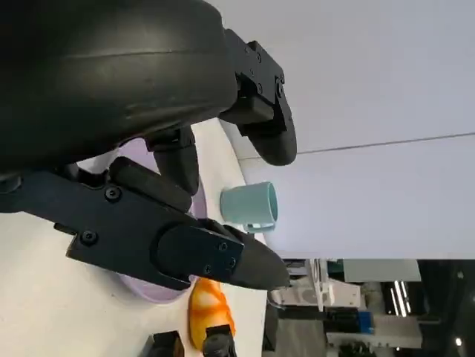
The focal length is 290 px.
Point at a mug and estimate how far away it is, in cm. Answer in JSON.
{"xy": [248, 204], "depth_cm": 54.9}
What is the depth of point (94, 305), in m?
0.250
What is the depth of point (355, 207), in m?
0.711
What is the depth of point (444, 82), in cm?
48.8
